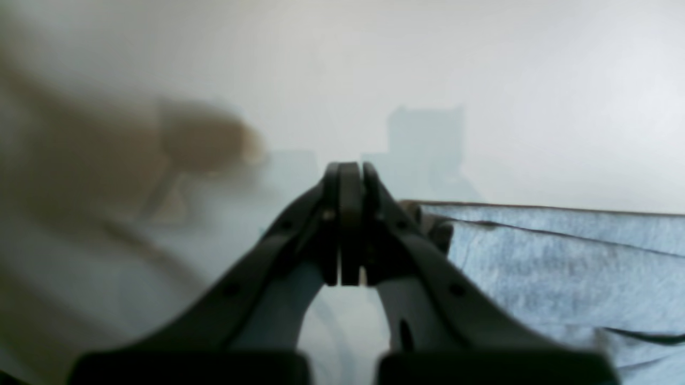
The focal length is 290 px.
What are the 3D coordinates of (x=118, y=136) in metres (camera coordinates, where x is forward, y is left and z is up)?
(0.175, 0.139, 0.036)

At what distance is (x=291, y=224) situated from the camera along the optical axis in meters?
0.09

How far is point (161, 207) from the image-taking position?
19.4 cm

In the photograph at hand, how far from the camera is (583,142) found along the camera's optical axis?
156 mm

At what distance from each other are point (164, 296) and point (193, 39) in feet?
0.62

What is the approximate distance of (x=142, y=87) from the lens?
0.16 metres

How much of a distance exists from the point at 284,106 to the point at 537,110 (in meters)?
0.14

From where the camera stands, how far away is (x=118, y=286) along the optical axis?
22.4cm

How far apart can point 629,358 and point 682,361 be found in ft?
0.15

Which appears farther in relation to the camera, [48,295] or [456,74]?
[48,295]

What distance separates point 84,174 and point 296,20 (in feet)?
0.55

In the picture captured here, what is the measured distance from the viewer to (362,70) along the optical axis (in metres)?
0.15

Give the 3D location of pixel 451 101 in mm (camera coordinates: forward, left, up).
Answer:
(156, -56, 50)

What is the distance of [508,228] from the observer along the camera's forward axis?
0.531 feet

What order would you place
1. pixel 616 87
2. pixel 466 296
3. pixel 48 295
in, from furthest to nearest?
1. pixel 48 295
2. pixel 616 87
3. pixel 466 296

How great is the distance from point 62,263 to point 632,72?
1.250ft

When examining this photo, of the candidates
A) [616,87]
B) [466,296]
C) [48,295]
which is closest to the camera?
[466,296]

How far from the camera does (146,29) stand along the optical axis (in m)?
0.15

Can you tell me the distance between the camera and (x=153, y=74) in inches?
6.23

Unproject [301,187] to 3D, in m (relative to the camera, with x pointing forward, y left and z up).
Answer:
(0.183, 0.029, 0.005)

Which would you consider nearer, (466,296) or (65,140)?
(466,296)
